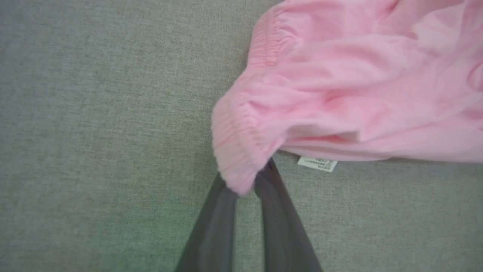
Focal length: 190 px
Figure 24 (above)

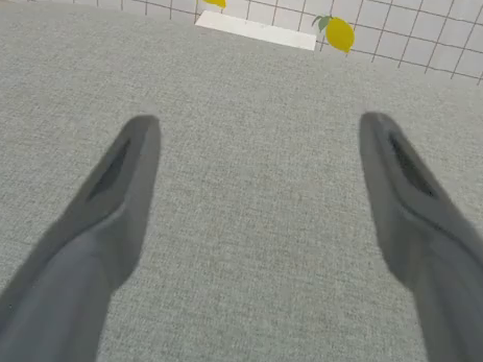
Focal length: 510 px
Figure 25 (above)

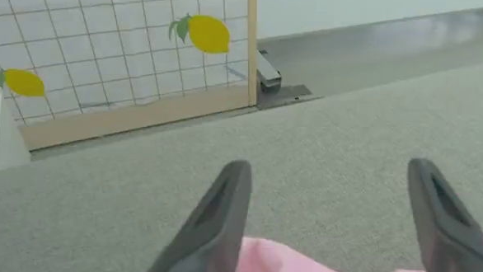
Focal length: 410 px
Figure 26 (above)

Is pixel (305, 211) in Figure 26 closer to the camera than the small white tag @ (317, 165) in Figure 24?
No
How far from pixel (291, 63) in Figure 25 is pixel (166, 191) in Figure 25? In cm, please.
Around 17.7 cm
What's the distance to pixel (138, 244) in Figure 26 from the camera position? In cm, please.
Around 27.2 cm
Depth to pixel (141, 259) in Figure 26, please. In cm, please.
Around 26.2 cm
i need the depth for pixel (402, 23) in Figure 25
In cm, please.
Around 88.1 cm
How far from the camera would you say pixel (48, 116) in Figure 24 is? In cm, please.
Around 10.6 cm
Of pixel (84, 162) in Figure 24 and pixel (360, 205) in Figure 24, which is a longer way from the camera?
Pixel (360, 205) in Figure 24
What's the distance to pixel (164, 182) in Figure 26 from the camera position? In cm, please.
Around 32.0 cm
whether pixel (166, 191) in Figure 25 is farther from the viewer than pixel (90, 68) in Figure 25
No
